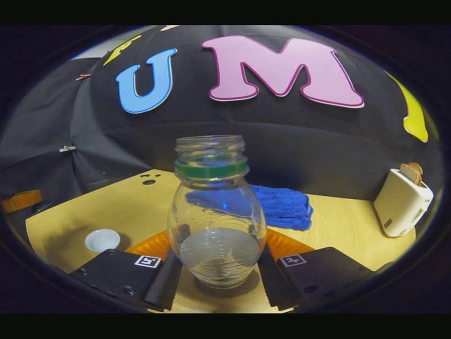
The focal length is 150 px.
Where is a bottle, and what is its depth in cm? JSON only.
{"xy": [216, 220], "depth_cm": 8.4}
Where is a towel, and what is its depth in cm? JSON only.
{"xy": [287, 208], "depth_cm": 36.1}
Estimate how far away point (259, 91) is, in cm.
33.8
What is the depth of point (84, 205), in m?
0.43
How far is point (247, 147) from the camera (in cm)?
46.6
